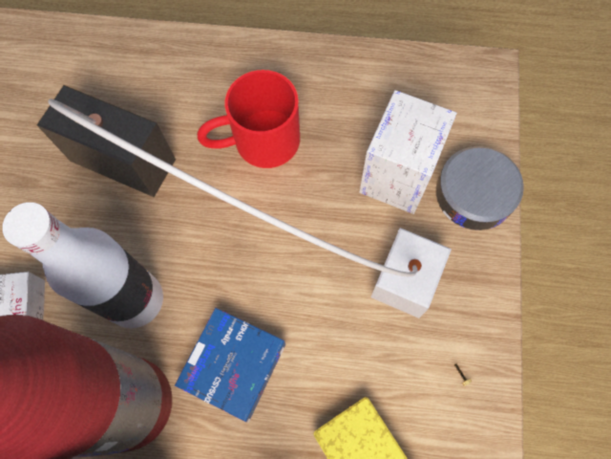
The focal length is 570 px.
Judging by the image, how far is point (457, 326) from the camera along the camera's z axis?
0.571 m

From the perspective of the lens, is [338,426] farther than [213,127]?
No

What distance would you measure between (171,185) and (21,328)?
318mm

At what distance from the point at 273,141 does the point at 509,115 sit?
0.278 m

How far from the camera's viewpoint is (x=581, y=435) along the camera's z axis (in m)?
1.192

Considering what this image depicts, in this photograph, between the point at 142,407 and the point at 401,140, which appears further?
the point at 401,140

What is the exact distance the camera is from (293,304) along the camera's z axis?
1.906 ft

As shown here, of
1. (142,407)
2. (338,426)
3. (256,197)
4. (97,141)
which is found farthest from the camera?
(256,197)

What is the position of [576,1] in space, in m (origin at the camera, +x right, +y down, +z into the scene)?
(0.741, -0.623, 1.553)

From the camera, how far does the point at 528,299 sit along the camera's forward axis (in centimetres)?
128.8

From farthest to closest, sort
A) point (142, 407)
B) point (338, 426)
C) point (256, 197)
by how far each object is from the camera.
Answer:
point (256, 197)
point (338, 426)
point (142, 407)

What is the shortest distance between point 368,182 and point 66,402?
361mm

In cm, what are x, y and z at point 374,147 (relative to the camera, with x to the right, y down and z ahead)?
(6.4, -7.6, 52.7)

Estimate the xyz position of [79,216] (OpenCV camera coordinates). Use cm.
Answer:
(-24.5, -1.4, 61.7)

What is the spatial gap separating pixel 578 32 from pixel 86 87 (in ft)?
4.435

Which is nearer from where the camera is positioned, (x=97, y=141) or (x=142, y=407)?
(x=142, y=407)

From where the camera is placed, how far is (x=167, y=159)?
61.4cm

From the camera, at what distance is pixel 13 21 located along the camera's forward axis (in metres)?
0.703

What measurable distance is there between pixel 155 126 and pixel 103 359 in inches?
9.96

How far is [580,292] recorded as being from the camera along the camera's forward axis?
129.2 cm

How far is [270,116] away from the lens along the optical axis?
64.8 cm

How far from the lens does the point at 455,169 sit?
589mm

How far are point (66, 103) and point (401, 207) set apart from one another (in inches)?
14.11
